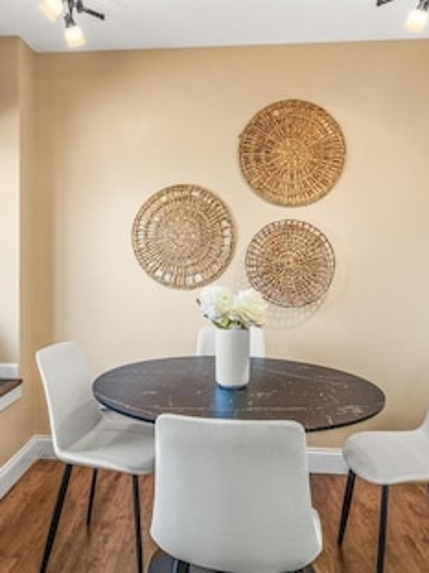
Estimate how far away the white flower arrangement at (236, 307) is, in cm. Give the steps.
Endpoints: (196, 302), (268, 309)
True size ≈ 27.6 cm
Apparent size = √((268 − 196)² + (309 − 302)²) = 72 px
Focal length ≈ 550 px
Depth = focal length × true size ÷ apparent size = 550 × 27.6 ÷ 72 = 210.8 cm
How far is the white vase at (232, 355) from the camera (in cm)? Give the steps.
Endpoints: (232, 328), (232, 389)
True size ≈ 23.5 cm
Apparent size = 389 − 328 = 61 px
Depth = focal length × true size ÷ apparent size = 550 × 23.5 ÷ 61 = 211.9 cm
